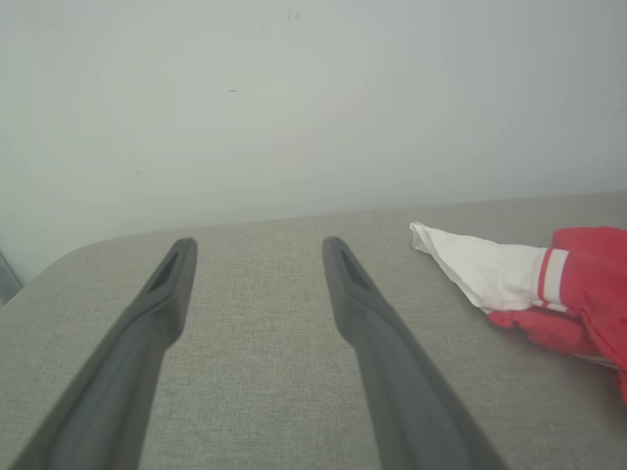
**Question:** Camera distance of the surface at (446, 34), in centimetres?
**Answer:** Estimated at 48.4 centimetres.

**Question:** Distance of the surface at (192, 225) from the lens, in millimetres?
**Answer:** The depth is 624 millimetres.

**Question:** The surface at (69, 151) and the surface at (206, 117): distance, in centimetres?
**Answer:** 27.6 centimetres

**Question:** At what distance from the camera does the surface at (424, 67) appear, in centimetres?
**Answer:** Around 50.6 centimetres.

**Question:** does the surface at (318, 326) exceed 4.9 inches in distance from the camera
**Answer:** Yes

